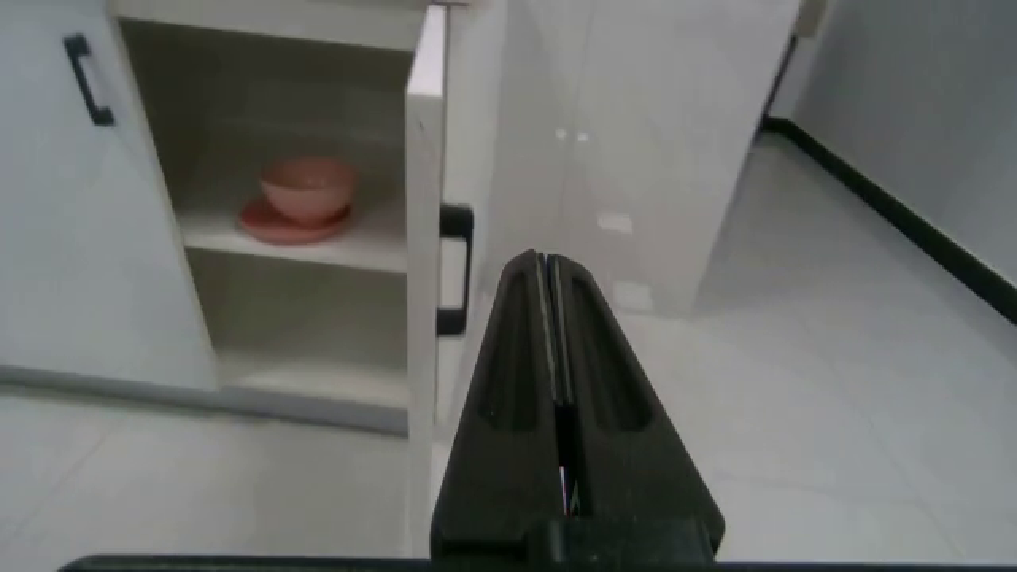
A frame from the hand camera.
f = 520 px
To centre the pink dish seen at (266, 224) in the photo, should the pink dish seen at (266, 224) be slid left or right, as seen from the camera?
Right.
Right or left: which direction should I push the pink bowl seen at (312, 175) to widen its gap from the photo's centre line?
Left.
